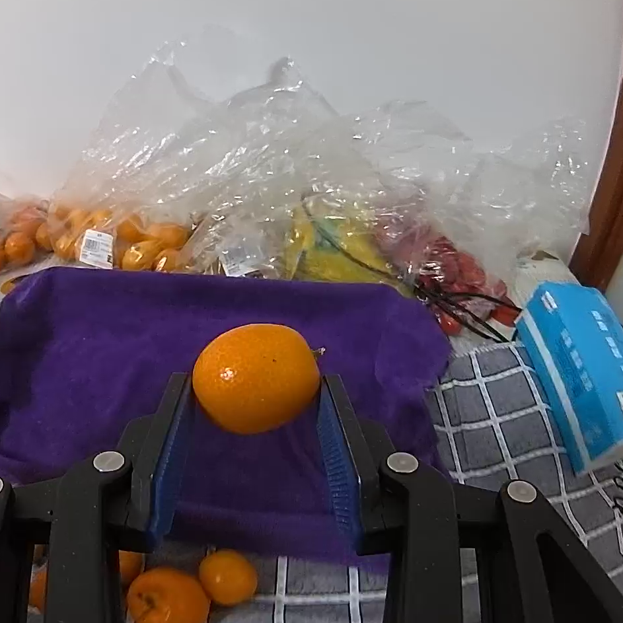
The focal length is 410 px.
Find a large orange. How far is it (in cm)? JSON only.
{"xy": [256, 376], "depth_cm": 10.6}
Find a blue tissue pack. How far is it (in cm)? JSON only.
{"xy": [602, 364], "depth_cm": 21.8}
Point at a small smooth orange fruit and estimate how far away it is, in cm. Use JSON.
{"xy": [227, 576], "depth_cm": 17.5}
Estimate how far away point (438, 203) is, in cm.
38.7
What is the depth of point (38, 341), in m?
0.330
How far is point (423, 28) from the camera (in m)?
0.338
